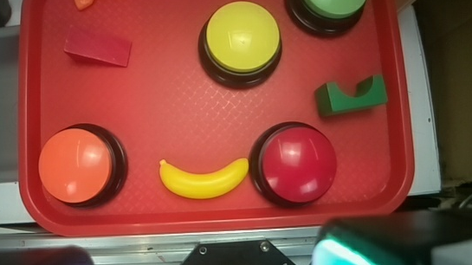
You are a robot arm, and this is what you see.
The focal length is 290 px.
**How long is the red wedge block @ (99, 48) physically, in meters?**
about 0.066 m

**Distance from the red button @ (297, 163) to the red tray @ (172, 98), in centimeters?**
about 14.2 cm

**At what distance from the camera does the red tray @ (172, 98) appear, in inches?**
about 11.8 in

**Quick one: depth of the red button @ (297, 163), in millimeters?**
about 260 mm

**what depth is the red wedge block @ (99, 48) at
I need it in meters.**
about 0.292 m

